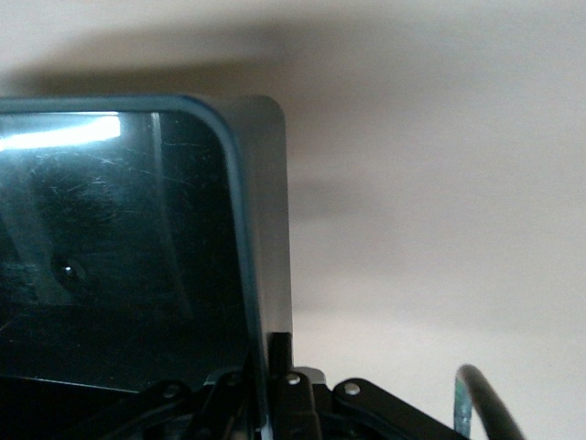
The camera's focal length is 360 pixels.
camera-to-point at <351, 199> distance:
275 mm.
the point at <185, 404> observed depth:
107 mm.
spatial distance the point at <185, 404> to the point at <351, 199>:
199 mm.
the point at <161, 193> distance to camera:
230 mm.
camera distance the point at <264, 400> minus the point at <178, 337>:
-148 mm.
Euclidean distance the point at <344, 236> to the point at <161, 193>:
147 mm.
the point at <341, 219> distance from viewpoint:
287 mm.
